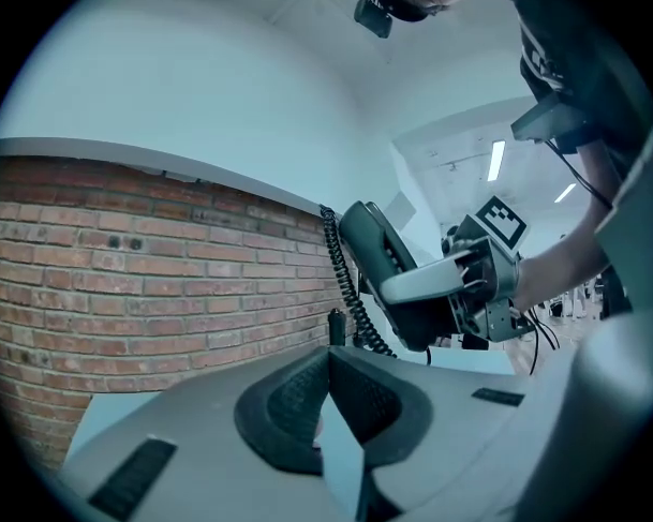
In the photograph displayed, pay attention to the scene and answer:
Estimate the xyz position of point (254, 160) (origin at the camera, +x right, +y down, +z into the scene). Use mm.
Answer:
(-235, -331, 459)

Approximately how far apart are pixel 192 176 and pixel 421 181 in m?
3.81

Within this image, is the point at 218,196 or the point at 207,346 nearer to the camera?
the point at 207,346

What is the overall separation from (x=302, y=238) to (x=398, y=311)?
2.131 feet

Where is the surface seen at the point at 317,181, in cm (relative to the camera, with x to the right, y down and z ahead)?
(-3.8, -34.8, 67.0)

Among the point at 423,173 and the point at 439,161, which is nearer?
the point at 439,161

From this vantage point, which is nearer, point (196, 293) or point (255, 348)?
point (196, 293)

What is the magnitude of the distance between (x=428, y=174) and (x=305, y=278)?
3.41 metres

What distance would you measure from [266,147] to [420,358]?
3.312 ft

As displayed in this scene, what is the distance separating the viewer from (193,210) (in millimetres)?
430

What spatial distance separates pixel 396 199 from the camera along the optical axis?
3.040ft

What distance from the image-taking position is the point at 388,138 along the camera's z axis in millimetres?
970

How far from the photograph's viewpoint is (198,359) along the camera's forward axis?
1.262 feet

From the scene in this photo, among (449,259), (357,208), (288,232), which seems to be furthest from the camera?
(288,232)

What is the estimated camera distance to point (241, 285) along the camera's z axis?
20.85 inches

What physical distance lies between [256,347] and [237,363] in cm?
9.0

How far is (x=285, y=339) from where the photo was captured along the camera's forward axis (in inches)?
24.52

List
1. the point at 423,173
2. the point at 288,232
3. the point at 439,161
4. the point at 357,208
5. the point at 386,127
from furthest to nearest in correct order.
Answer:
the point at 423,173 > the point at 439,161 > the point at 386,127 > the point at 288,232 > the point at 357,208

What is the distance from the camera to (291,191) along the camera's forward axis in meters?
0.56

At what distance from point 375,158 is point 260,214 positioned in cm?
89.6

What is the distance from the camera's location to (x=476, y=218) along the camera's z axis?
0.12m

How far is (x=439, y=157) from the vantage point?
7.234 ft

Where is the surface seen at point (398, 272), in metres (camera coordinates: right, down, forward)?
(0.077, 0.013, 0.165)
